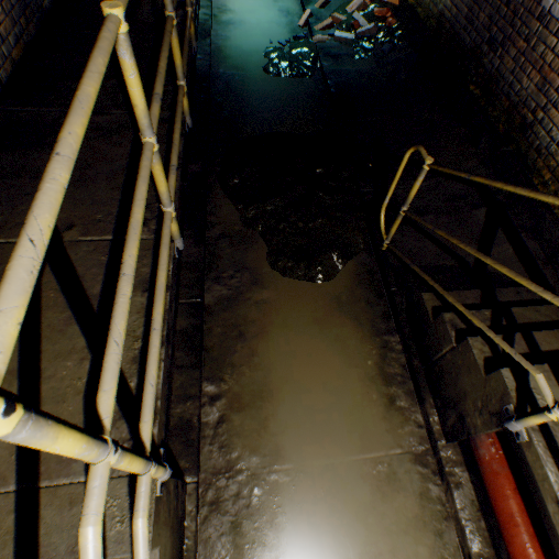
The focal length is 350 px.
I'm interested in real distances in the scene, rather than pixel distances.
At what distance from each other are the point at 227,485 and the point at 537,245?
128 inches

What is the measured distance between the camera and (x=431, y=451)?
8.54 feet

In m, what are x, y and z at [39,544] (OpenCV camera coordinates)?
(-0.89, 0.98, 1.46)

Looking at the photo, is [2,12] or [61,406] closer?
[61,406]

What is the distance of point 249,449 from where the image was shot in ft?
8.38

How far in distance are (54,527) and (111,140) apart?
2318mm

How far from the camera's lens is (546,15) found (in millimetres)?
2855

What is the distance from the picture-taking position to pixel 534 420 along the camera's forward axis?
5.47 feet

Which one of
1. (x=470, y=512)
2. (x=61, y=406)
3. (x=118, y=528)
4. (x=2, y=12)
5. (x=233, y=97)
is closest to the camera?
(x=118, y=528)

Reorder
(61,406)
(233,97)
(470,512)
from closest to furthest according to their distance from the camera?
(61,406) → (470,512) → (233,97)

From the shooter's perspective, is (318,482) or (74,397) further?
(318,482)

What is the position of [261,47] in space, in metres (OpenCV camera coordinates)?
(-0.28, -3.72, 5.44)

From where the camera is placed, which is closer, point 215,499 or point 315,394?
point 215,499

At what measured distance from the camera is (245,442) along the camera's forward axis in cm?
257

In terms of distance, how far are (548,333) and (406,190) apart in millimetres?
2069

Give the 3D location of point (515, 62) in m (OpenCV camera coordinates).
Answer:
(2.38, -2.19, 3.24)

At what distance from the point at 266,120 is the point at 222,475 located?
394cm

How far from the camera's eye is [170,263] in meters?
2.12

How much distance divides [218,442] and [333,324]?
1.27 meters

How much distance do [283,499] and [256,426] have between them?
48cm

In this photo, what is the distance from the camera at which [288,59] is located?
17.2 feet

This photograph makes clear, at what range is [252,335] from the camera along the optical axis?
2.98 meters

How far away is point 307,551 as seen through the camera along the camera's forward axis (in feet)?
7.49
